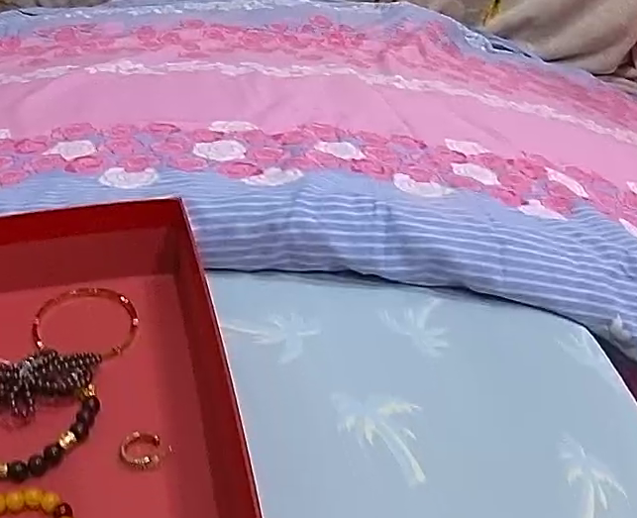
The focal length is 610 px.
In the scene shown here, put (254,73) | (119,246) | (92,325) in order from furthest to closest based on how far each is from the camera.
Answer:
(254,73) → (119,246) → (92,325)

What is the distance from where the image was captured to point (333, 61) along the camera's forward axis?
2.433 ft

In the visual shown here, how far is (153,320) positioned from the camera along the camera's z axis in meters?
0.306

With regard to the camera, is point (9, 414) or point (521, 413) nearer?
point (9, 414)

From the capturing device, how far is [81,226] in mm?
314

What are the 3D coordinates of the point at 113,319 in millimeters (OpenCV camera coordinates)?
(-105, 30, 302)

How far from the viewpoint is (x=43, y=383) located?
0.240 meters

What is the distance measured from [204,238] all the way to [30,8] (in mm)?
894

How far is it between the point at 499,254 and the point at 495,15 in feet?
2.930

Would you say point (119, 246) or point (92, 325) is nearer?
point (92, 325)

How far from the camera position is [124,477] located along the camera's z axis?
216mm

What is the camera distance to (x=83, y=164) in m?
0.403

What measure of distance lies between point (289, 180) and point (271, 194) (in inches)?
1.11

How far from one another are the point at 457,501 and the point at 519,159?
0.361 meters

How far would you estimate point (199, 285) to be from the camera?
0.261 metres

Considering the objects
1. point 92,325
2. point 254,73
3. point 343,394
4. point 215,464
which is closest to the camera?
point 215,464

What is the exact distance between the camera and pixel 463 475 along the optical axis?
0.241m

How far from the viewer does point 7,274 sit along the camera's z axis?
0.311 m

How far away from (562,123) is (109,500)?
0.672 meters

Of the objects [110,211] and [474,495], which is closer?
[474,495]

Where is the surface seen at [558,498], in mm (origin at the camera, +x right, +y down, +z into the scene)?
(109, 94, 239)

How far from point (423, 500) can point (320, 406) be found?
0.064 meters

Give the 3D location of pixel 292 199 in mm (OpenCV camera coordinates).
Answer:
(-14, -34, 355)
